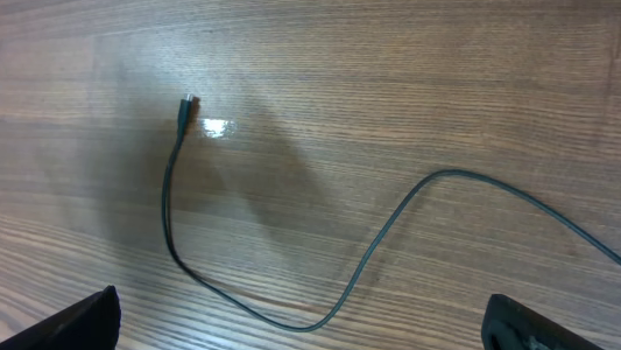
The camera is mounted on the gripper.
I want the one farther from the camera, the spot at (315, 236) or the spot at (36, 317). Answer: It's the spot at (36, 317).
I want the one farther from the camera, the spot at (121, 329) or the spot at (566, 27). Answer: It's the spot at (121, 329).
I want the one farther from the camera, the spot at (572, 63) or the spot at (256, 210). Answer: It's the spot at (256, 210).
